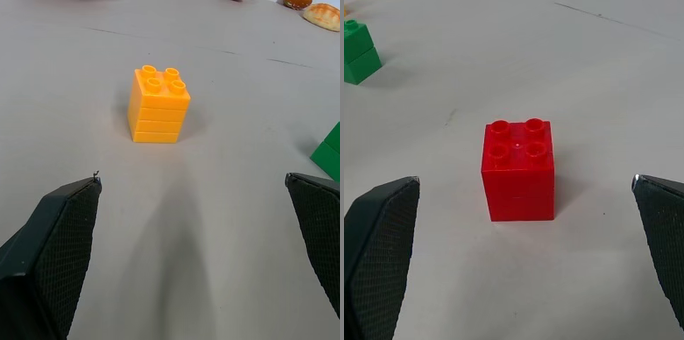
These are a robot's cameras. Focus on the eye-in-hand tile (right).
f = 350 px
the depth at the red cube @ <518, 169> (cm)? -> 14.0
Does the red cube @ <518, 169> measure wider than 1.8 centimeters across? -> yes
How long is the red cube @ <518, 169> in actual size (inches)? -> 1.7
